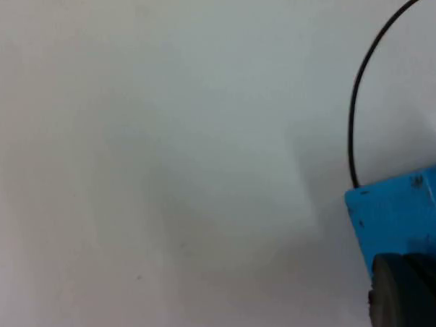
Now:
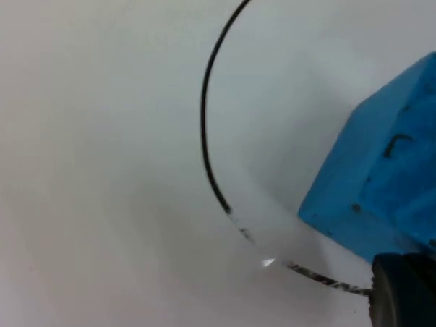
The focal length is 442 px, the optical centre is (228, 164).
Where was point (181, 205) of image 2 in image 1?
[328, 197]
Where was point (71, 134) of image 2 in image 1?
[230, 114]
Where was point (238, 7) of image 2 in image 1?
[398, 9]
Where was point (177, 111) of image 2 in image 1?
[331, 103]
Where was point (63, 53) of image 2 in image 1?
[228, 34]
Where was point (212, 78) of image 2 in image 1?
[368, 75]
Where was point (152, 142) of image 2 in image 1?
[305, 131]
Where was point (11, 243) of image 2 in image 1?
[168, 211]
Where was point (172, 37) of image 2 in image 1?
[332, 31]
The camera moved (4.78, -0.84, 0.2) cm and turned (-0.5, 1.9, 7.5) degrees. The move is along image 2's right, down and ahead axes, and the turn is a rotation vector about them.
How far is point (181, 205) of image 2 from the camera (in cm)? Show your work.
Same point in image 1: (328, 197)
Lens distortion: small
With the camera's turn undone = (328, 197) rotated by (0.5, -1.9, -7.5) degrees = (316, 181)
Parallax in x = 316 - 181 = 135 px
Pixels from centre = 316 - 228 = 88 px
Depth = (focal length × move right - pixels from centre × move ahead) / parallax = (442 × 4.78 - 88 × 0.2) / 135 = (2112.76 - 17.6) / 135 = 2095.16 / 135 = 15.5 cm
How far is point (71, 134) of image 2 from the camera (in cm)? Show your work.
Same point in image 1: (230, 114)
Lens distortion: small
With the camera's turn undone = (230, 114) rotated by (0.5, -1.9, -7.5) degrees = (209, 111)
Parallax in x = 209 - 71 = 138 px
Pixels from centre = 209 - 228 = -19 px
Depth = (focal length × move right - pixels from centre × move ahead) / parallax = (442 × 4.78 - (-19) × 0.2) / 138 = (2112.76 - (-3.8)) / 138 = 2116.56 / 138 = 15.3 cm
